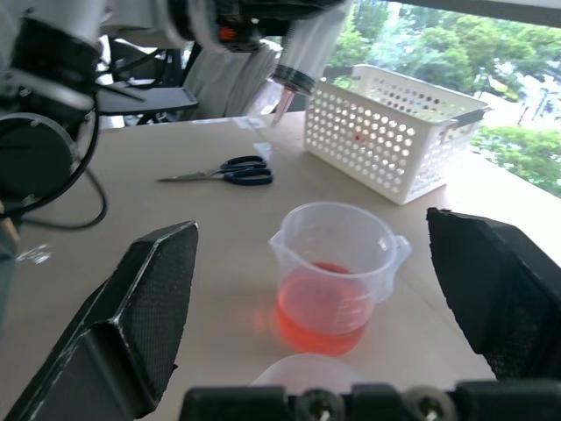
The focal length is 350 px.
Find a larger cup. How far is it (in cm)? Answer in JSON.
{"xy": [339, 256], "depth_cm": 34.2}
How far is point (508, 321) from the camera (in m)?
0.066
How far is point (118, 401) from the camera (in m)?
0.063
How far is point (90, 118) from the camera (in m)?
0.285
